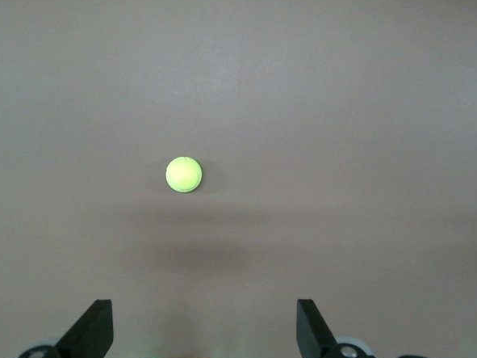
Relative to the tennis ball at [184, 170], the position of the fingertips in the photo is lower.
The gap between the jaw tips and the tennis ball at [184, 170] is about 41 cm.
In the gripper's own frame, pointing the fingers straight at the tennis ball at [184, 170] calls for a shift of 6 cm left and 6 cm up.
